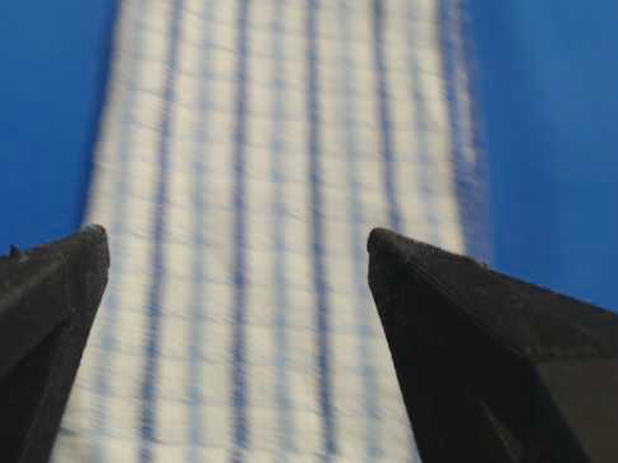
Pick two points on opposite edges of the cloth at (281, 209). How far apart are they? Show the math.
Physical size: about 13.6 cm
Edges: (92, 183), (483, 238)
Size in the image = sqrt((483 - 92)^2 + (238 - 183)^2) = 395 px
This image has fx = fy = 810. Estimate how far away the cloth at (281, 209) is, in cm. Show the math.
Distance from the camera = focal length * physical size / size in the image = 810 * 13.6 / 395 = 27.9 cm
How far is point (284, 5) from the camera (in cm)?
32.1
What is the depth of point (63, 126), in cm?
28.3
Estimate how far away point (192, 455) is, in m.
0.236
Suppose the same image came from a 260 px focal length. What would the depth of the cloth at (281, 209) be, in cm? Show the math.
Distance from the camera = focal length * physical size / size in the image = 260 * 13.6 / 395 = 9.0 cm
